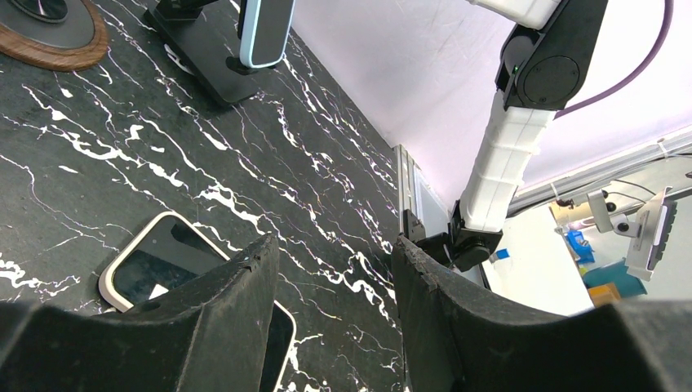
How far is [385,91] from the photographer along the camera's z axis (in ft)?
2.28

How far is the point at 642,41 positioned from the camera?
1.945ft

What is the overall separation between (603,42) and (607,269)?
2.33 metres

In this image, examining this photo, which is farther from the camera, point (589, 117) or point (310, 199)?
point (589, 117)

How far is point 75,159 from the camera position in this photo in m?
0.23

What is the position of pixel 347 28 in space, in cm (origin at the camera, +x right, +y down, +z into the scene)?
(1.3, -29.8, 61.2)

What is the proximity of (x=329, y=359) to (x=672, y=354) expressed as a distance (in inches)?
13.70

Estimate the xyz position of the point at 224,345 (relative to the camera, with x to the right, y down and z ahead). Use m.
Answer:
(-0.026, 0.033, 0.079)

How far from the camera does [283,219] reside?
1.236ft

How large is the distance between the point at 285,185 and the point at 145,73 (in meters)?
0.17

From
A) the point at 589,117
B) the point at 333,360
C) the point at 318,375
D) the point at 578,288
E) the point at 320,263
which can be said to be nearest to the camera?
the point at 318,375

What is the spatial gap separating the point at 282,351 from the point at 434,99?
1.891 ft

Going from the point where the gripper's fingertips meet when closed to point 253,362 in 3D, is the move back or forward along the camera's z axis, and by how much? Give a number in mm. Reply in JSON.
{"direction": "back", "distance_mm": 45}

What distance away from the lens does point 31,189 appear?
0.666ft

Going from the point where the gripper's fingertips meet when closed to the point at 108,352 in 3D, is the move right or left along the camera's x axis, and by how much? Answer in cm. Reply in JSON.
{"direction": "left", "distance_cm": 2.7}

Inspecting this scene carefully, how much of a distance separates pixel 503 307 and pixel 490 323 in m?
0.02

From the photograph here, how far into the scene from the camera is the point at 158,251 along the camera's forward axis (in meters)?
0.24

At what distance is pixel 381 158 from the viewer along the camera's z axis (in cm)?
68.2

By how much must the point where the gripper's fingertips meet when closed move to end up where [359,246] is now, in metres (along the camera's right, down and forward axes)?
(0.029, 0.046, 0.333)

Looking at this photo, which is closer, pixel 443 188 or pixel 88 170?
pixel 88 170

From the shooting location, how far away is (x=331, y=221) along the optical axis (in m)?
0.45

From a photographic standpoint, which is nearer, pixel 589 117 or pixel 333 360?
pixel 333 360

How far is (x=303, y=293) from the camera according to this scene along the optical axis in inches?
14.01

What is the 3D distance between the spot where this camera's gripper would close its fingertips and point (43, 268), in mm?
168

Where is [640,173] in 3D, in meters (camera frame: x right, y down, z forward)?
(0.664, -0.057, 0.768)

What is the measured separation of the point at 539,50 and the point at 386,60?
0.34 metres

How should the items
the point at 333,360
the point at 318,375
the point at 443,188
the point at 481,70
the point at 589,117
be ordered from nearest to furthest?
the point at 318,375
the point at 333,360
the point at 481,70
the point at 589,117
the point at 443,188
